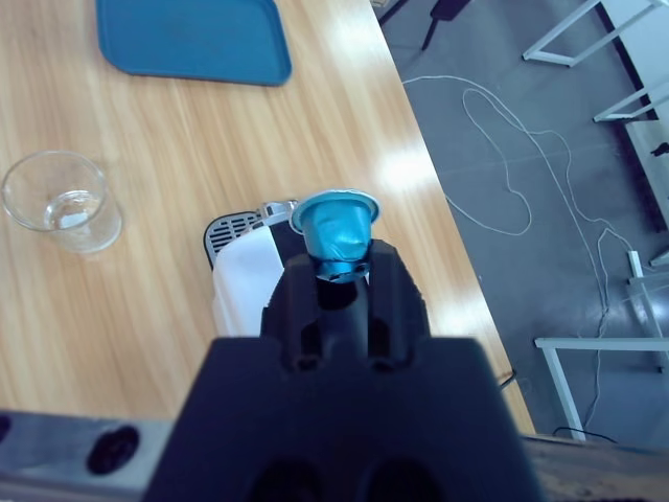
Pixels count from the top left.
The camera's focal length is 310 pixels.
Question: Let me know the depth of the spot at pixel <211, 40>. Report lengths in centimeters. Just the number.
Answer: 42.4

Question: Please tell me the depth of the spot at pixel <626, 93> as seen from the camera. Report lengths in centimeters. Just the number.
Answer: 321.8

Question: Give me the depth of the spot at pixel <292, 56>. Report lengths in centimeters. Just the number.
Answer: 47.6

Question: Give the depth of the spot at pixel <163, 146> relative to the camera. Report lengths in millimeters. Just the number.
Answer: 369

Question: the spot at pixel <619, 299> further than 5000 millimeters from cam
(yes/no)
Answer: no

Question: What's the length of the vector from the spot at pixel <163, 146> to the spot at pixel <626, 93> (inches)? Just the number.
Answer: 183.2

